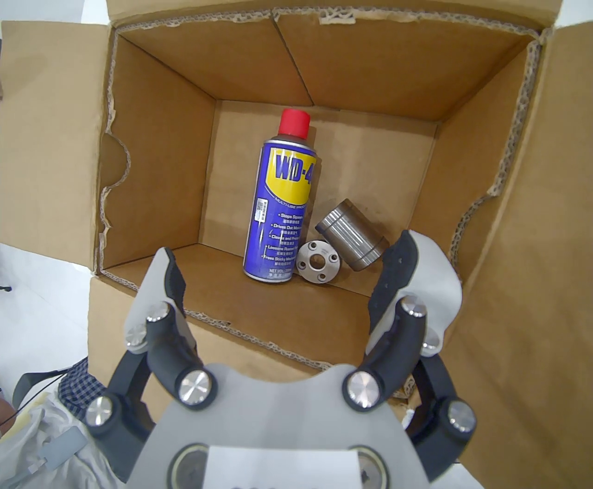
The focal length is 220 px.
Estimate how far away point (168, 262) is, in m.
0.105
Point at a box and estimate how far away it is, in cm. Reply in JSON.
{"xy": [153, 153], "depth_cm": 24.0}
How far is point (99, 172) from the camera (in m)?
0.199
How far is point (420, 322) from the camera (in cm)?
6.9
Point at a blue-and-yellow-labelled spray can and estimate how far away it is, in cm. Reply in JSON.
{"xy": [282, 203], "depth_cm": 24.1}
